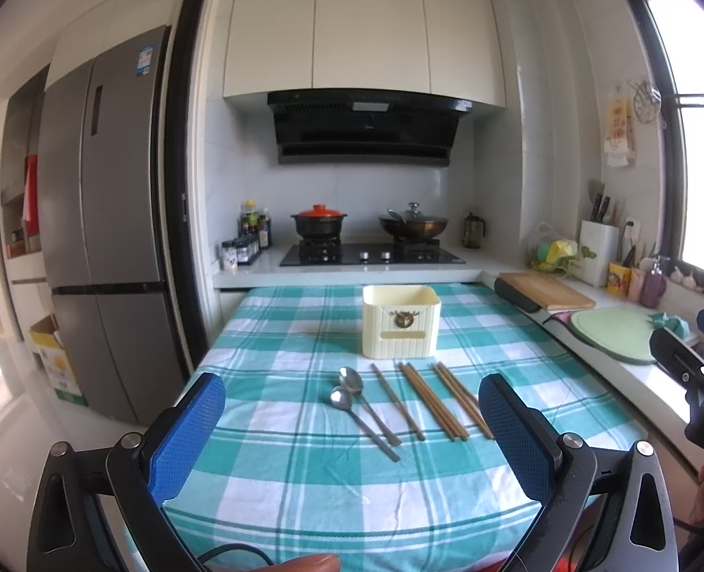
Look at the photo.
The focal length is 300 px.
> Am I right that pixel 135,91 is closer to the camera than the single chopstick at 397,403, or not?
No
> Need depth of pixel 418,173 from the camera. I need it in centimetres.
That's 155.0 cm.
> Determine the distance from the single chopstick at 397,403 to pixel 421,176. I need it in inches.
Just about 54.0 in.
